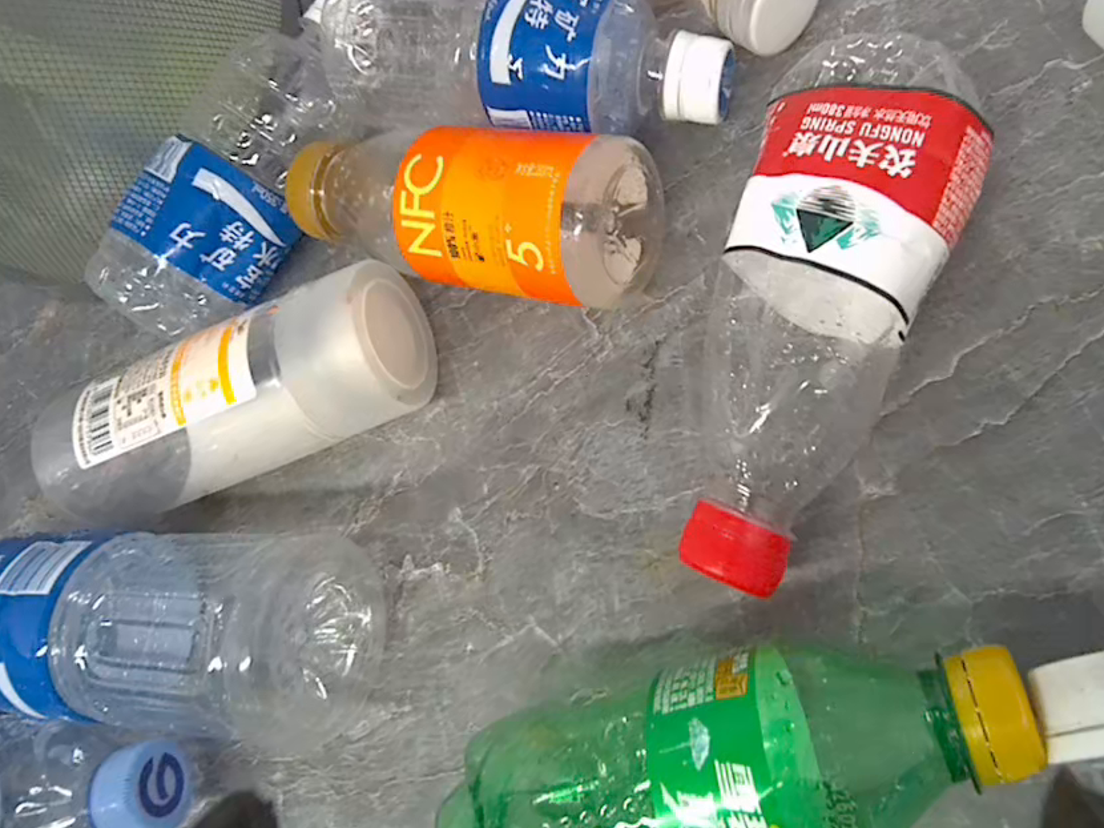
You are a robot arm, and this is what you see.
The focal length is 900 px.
The white-capped bottle at (x=302, y=373) is the destination. Which way should the green bottle at (x=709, y=795) be pushed: left or right? left
In this gripper camera view, is the white-capped bottle at (x=302, y=373) too wide to fit between fingers that open to 3 inches? (yes/no) No
With respect to the image's vertical axis, is the green bottle at (x=709, y=795) displaced down or up from the white-capped bottle at (x=302, y=373)? down
Judging by depth from the camera, is the green bottle at (x=709, y=795) closer or farther than the white-capped bottle at (x=302, y=373)? closer
